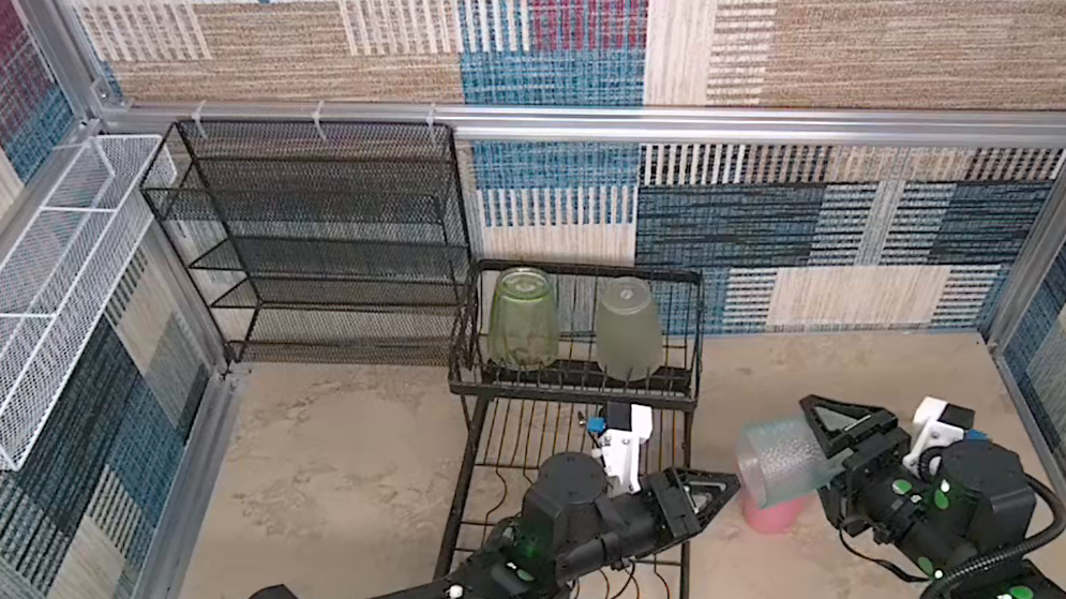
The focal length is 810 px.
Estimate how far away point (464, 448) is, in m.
1.00
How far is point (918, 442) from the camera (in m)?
0.72
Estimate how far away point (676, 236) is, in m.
1.14
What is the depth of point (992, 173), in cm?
106.8
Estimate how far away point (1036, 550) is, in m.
0.60
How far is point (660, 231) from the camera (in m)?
1.13
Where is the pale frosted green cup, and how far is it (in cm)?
(629, 307), 85.6 cm
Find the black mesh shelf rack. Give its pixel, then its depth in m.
(312, 240), 1.128 m
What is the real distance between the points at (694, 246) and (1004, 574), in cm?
66.9
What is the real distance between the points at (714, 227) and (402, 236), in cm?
43.4
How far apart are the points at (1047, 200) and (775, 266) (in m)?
0.36
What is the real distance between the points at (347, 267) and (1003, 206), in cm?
91.4
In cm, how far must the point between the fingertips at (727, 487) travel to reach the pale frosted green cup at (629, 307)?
21.4
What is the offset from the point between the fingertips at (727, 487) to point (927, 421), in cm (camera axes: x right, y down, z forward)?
17.0, -6.5, -6.2
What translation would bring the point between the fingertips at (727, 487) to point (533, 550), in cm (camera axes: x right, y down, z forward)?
-18.6, 4.4, -11.5
